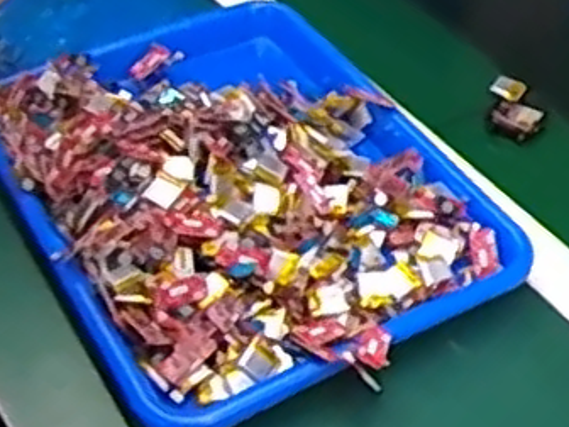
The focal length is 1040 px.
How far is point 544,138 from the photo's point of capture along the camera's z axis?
0.72m

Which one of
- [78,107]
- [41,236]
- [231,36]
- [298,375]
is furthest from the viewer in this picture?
[231,36]

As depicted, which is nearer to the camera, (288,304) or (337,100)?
(288,304)

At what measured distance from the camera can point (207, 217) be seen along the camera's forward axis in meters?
0.60

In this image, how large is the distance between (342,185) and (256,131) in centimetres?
6.4

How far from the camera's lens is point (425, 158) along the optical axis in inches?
25.63

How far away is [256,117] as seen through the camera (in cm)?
63.5

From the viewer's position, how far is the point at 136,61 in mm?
744

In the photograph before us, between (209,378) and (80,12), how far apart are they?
40.1cm

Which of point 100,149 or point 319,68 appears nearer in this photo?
point 100,149

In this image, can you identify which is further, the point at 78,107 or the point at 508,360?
the point at 78,107

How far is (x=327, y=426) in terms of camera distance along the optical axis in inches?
22.02

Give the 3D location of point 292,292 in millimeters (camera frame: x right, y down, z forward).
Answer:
(4, 44, 574)

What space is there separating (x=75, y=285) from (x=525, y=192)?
330mm

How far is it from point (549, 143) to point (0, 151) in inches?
14.37

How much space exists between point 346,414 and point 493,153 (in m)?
0.24

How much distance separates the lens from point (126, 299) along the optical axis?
566 mm

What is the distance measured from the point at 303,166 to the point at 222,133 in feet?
0.17

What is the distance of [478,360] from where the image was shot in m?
0.57

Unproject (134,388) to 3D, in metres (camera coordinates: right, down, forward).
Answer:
(-0.077, 0.090, 0.540)

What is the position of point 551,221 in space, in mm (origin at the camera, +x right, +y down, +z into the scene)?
(194, 6, 744)

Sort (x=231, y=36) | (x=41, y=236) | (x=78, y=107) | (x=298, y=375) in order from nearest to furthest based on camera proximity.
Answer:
(x=298, y=375) < (x=41, y=236) < (x=78, y=107) < (x=231, y=36)

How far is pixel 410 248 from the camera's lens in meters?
0.61
